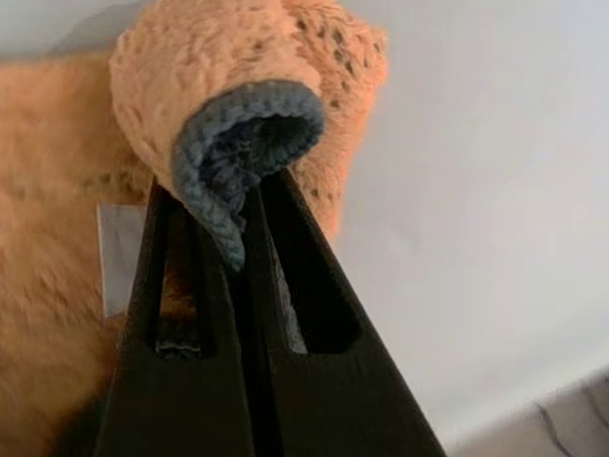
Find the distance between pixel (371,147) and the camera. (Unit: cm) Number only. 13.7
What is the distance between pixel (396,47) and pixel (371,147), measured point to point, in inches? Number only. 0.8
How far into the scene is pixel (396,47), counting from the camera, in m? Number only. 0.132
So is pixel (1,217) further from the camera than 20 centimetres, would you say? Nope.
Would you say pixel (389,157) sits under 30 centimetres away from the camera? Yep.
